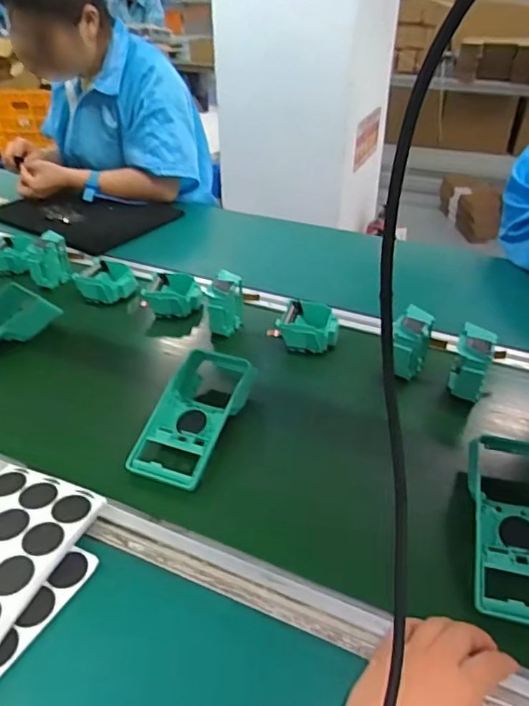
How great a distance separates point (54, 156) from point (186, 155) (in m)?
0.37

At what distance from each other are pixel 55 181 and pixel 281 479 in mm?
864

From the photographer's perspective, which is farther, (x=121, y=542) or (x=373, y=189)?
(x=373, y=189)

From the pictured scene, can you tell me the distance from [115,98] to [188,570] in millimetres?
1009

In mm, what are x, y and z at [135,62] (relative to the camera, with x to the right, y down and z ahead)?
(-264, -595, 1100)

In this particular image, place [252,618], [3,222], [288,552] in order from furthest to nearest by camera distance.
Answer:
[3,222] → [288,552] → [252,618]

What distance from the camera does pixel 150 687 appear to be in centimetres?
42.0

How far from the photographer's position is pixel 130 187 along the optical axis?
1.16m

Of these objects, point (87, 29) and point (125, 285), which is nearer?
point (125, 285)

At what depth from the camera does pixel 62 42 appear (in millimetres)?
1051

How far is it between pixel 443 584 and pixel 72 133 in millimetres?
1194

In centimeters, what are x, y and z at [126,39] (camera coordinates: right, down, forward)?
(-28.9, -65.8, 112.5)

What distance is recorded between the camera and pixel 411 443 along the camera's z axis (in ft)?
1.99

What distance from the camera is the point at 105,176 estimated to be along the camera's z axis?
115.9cm

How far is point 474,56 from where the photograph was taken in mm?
2380

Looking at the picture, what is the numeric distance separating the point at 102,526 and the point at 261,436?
200mm

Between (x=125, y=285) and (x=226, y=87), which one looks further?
(x=226, y=87)

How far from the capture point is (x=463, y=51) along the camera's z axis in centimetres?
240.9

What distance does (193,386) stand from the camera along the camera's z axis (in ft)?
2.22

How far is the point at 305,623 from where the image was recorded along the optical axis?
17.23 inches

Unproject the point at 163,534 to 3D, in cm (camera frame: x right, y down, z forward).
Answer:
(-9.5, 17.1, 50.7)

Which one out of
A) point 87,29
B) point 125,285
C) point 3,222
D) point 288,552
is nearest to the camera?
point 288,552

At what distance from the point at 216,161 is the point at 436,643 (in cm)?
169.1
